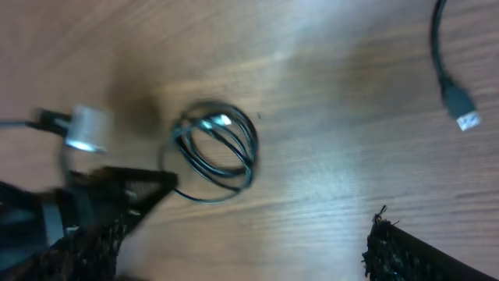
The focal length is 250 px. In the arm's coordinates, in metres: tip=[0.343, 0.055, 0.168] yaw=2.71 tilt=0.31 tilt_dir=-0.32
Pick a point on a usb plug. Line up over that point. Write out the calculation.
Usb plug: pixel (465, 118)
Where the gripper would land: (304, 97)
Error right in the picture ≈ 0.133 m
Error up in the picture ≈ -0.002 m
Picture right, in the arm's axes = (cos(yaw), sin(yaw)) = (cos(2.71), sin(2.71)) = (-0.908, 0.418)
Picture up, in the arm's axes = (-sin(yaw), cos(yaw)) = (-0.418, -0.908)
Move = error right × picture right + error up × picture up = 0.133 × (-0.908, 0.418) + (-0.002) × (-0.418, -0.908) = (-0.120, 0.057) m
Target = tip + move = (0.343, 0.055) + (-0.120, 0.057) = (0.223, 0.112) m
Distance to move = √((-0.120)² + 0.057²) = 0.133 m
Lined up before the move (within 0.02 m)? 0.133 ≥ 0.02, so no
